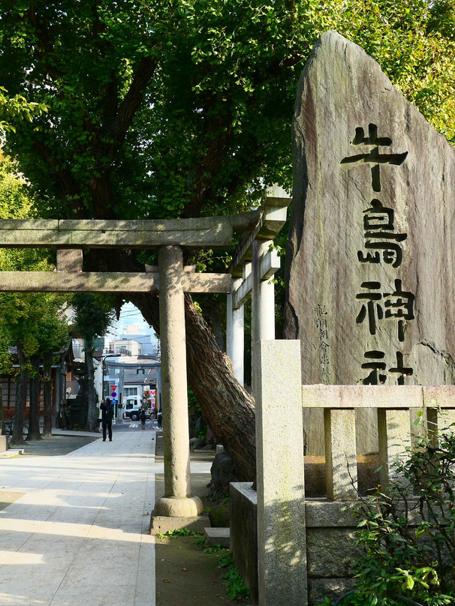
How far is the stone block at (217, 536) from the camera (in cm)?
702.7
